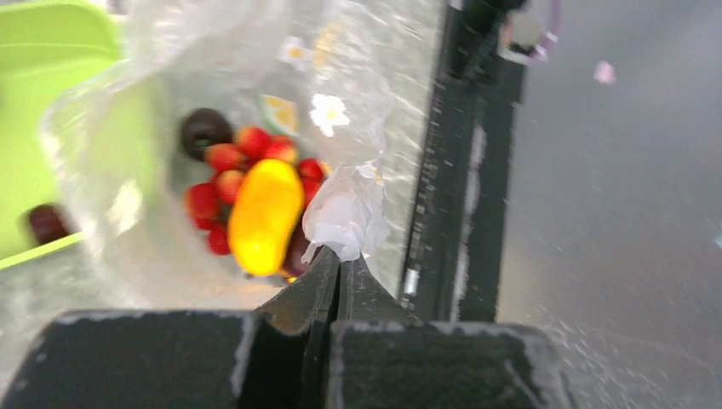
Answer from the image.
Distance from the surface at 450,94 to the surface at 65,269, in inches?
20.9in.
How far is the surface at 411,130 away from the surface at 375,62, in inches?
4.4in.
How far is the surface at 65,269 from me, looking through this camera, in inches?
16.5in.
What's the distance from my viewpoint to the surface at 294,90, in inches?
19.5in.
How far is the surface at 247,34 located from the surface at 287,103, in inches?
4.3in.
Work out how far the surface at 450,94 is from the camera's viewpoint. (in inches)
20.3in.
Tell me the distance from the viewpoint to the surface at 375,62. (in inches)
20.4in.
